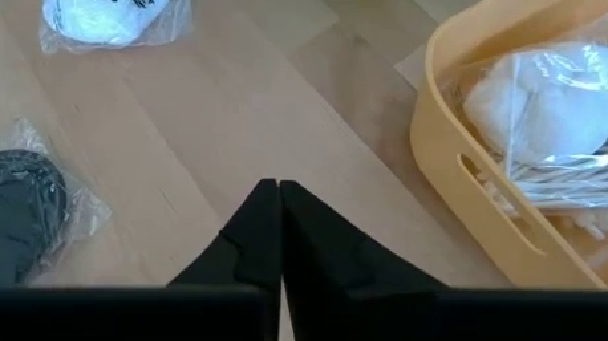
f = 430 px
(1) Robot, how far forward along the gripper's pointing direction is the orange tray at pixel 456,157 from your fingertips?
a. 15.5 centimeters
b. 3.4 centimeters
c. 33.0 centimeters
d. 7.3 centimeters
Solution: d
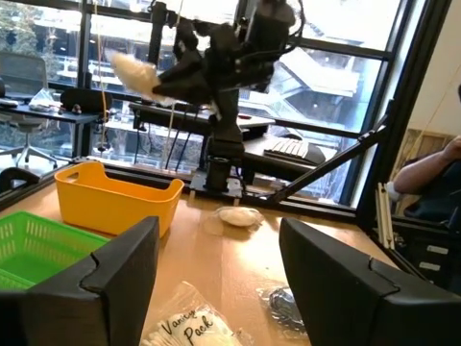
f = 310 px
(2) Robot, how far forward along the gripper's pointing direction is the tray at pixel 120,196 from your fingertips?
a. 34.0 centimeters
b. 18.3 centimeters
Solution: a
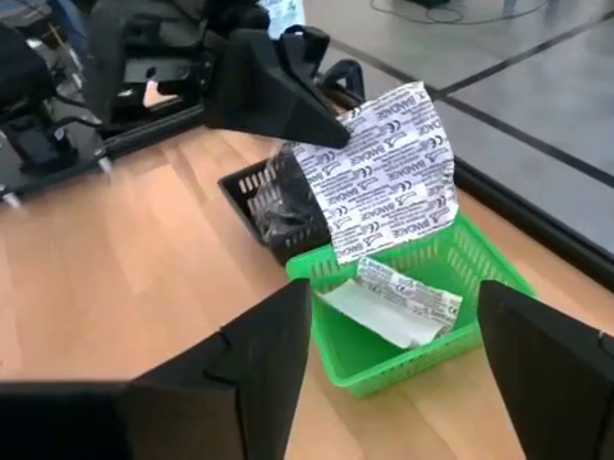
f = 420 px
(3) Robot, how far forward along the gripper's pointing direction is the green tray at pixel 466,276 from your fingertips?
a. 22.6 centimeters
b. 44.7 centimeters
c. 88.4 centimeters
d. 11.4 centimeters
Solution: a
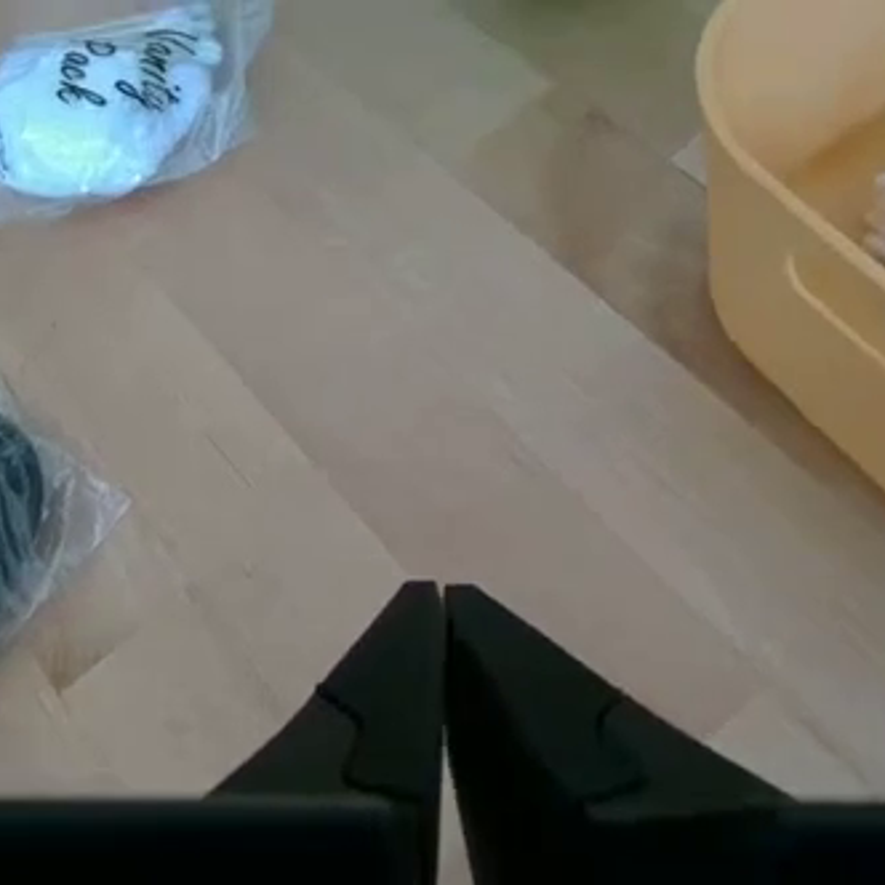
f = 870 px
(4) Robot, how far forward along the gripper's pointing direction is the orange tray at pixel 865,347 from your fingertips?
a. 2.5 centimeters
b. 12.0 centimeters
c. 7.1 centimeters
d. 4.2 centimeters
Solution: c
